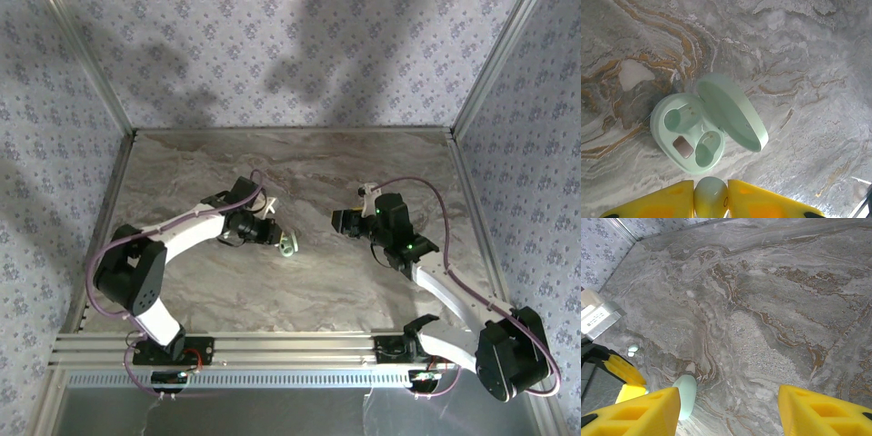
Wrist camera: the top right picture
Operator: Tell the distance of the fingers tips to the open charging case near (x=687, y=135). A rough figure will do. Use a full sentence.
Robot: Measured at the fingertips, my distance to the open charging case near (x=687, y=135) is 5 cm.
